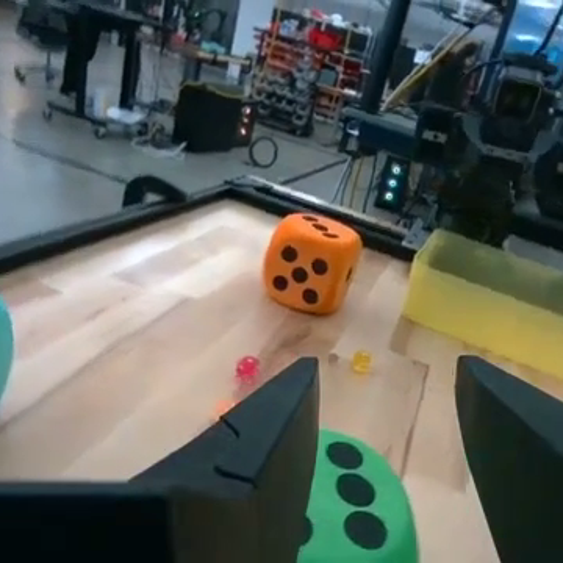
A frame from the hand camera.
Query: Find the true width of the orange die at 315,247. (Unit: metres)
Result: 0.087
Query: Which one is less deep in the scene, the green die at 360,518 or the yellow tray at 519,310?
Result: green die
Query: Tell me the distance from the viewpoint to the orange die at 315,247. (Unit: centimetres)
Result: 49.0
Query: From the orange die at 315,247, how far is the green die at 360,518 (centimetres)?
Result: 32.6
